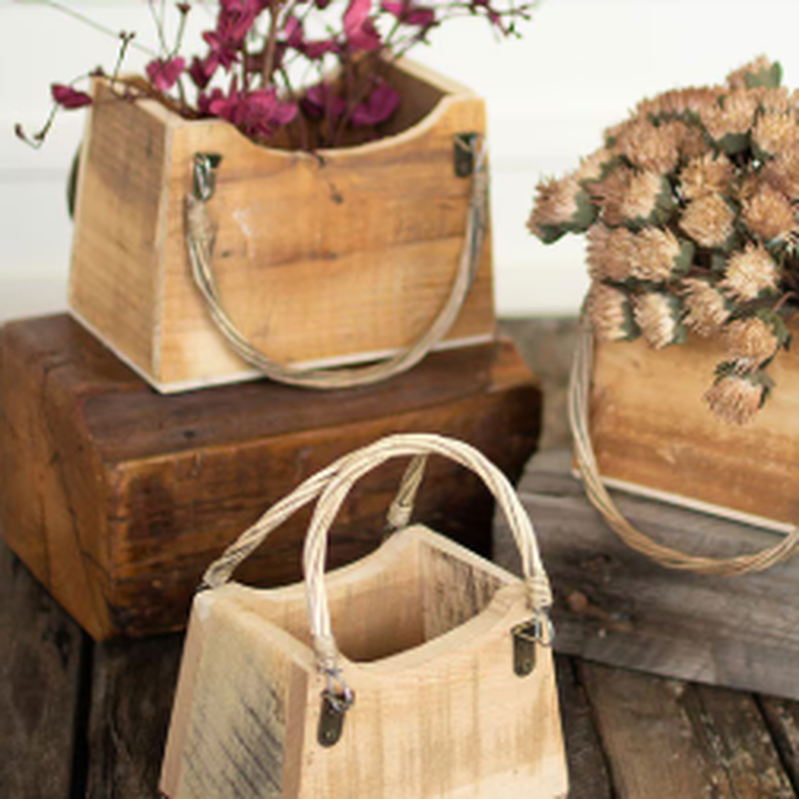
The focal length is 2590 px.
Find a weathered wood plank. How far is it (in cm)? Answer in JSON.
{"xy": [781, 610], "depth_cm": 135.3}
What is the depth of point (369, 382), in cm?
145.2
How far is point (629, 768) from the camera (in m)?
1.316
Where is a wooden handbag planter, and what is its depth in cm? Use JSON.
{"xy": [366, 695], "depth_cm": 118.8}
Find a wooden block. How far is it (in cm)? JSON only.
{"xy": [223, 467], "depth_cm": 139.2}
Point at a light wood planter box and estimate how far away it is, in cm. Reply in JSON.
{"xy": [274, 239], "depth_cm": 142.3}
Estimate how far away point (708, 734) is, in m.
1.346
